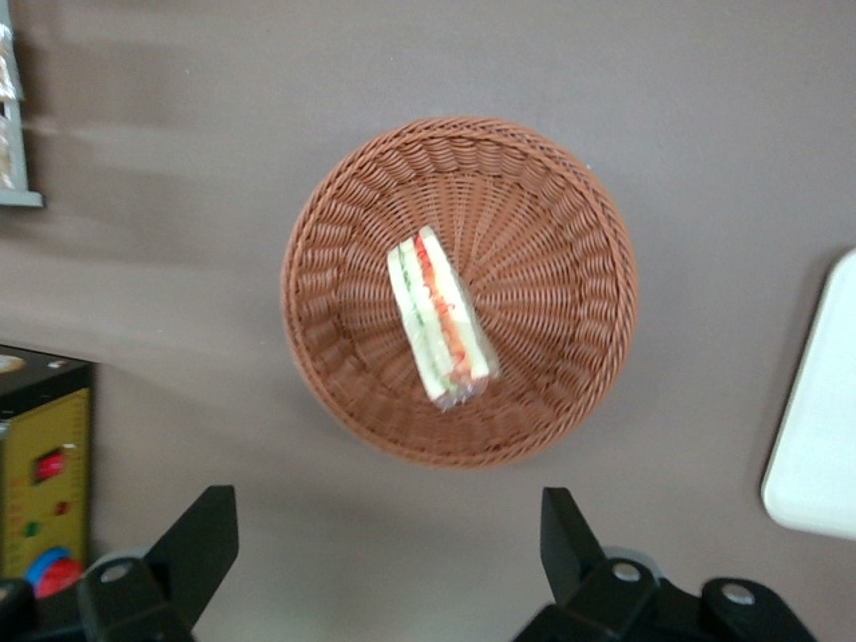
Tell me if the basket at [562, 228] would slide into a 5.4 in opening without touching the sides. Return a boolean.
False

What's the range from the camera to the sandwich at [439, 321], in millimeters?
About 389 mm

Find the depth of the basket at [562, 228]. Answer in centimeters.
About 45.6 cm

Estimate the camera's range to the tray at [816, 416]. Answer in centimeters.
About 47.4 cm

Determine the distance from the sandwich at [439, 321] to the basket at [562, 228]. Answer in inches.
About 6.0 in

